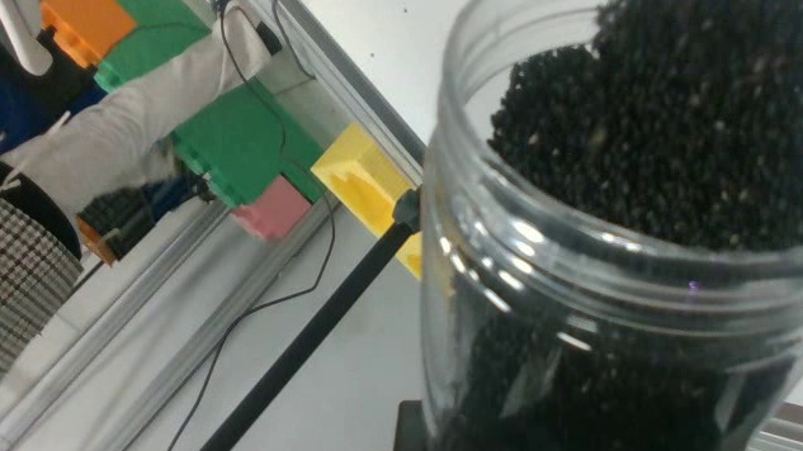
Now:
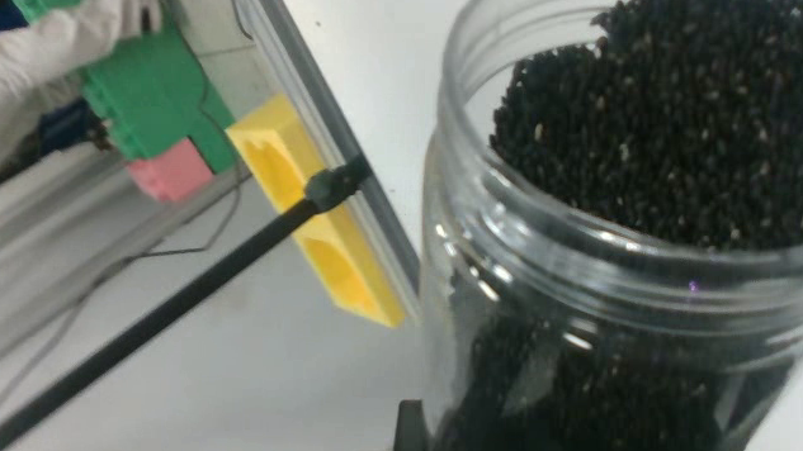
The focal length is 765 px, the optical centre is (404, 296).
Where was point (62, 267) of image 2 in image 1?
[194, 321]
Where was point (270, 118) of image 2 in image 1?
[349, 149]
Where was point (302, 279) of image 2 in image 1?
[414, 290]
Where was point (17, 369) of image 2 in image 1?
[173, 423]
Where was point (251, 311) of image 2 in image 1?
[372, 330]
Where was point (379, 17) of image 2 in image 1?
[430, 35]
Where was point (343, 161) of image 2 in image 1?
[426, 176]
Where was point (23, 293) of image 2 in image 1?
[165, 351]
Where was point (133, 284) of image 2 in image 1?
[260, 324]
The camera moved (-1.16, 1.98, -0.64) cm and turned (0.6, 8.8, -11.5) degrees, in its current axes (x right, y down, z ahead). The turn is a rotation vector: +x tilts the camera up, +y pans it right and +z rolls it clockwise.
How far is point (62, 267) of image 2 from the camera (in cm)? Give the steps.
Same point in image 1: (194, 321)
Lens distortion: small
With the camera's turn undone = (194, 321) rotated by (-0.6, -8.8, 11.5) degrees = (60, 274)
Shift in y = 274 - 267 = 7 px, too small to triangulate
Depth ≈ 239.9 cm
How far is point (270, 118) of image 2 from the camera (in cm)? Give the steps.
Same point in image 1: (349, 149)
Lens distortion: small
With the camera's turn undone = (349, 149) rotated by (-0.6, -8.8, 11.5) degrees = (260, 134)
Shift in y = 134 - 118 = 16 px
Pixels from centre = 134 - 296 = -162 px
Depth = (focal length × move down - pixels from centre × move ahead) / shift = (765 × 1.98 - (-162) × (-0.64)) / 16 = (1514.7 - 103.68) / 16 = 1411.02 / 16 = 88.2 cm
